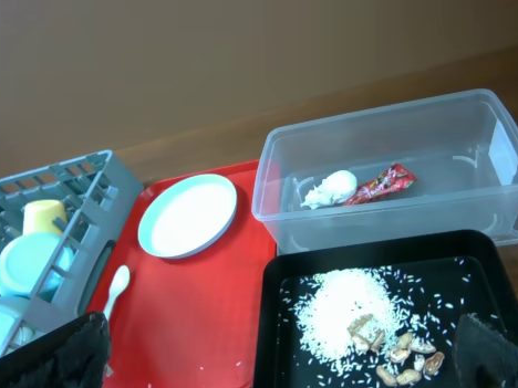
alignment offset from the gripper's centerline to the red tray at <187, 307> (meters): 0.13 to the left / 0.28 down
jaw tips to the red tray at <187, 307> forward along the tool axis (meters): 0.32
